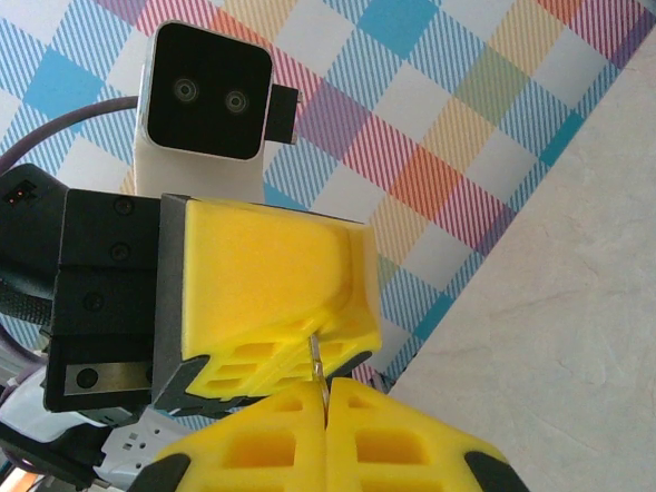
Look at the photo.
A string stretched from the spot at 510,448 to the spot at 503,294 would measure 0.197 m.
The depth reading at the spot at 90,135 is 0.629 m.
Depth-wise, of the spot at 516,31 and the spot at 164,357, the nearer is the spot at 164,357.
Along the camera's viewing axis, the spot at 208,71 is 0.148 m out.
